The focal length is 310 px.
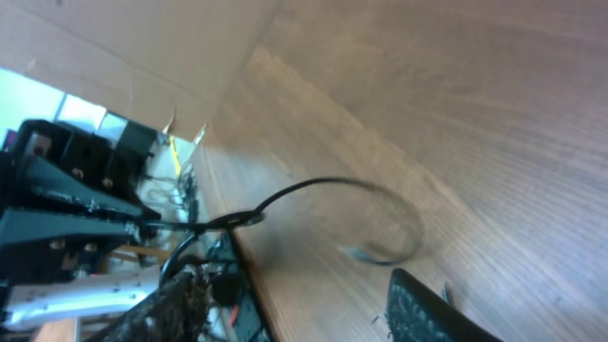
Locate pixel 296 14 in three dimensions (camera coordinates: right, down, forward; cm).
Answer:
(-1.2, -40.7, 80.7)

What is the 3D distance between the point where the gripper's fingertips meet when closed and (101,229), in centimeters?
13.0

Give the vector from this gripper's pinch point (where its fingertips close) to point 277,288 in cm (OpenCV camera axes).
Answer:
(-4.2, 18.0, 46.0)

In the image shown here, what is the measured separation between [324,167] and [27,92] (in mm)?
4062

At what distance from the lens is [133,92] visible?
0.847 m

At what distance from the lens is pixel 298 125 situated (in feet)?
2.150

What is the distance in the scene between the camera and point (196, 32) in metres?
0.836

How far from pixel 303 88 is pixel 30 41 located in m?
0.632

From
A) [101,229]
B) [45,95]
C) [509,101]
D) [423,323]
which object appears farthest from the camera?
[45,95]

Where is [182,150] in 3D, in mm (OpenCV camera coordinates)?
(-1297, -204, 3368)

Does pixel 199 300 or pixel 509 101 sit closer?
pixel 199 300

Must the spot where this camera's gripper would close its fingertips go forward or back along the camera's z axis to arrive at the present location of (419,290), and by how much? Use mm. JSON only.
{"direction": "back", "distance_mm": 18}

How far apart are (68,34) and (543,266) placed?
3.227 feet

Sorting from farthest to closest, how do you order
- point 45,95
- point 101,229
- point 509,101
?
point 45,95
point 509,101
point 101,229

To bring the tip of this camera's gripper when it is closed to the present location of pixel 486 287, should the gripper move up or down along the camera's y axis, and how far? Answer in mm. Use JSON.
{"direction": "down", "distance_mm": 94}

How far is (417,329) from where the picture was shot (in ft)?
0.238

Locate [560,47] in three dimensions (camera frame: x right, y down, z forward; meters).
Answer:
(0.298, -0.141, 0.352)

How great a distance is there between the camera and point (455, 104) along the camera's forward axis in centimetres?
42.1

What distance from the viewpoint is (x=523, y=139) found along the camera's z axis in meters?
0.350

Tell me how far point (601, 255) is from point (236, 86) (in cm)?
87.2

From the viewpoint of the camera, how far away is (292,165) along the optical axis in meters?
0.631

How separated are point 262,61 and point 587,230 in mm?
779

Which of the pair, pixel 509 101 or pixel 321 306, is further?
pixel 321 306

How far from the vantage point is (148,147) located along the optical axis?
12.892 feet

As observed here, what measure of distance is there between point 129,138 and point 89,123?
0.461 meters

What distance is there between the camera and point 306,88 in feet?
2.215
